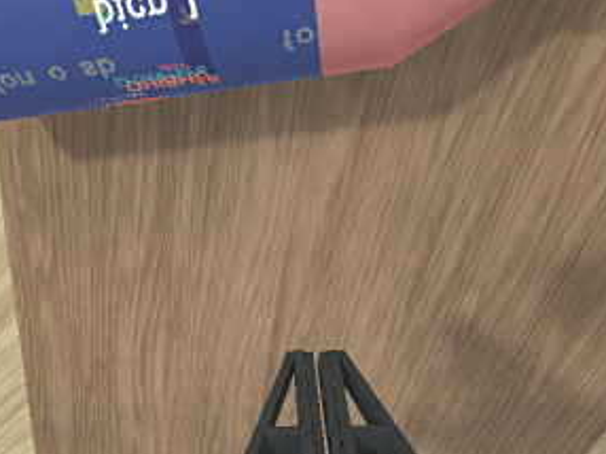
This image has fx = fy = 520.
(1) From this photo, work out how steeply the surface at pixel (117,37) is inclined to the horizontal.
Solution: Roughly 18°.
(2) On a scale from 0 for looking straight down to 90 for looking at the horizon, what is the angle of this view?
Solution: Roughly 29°.
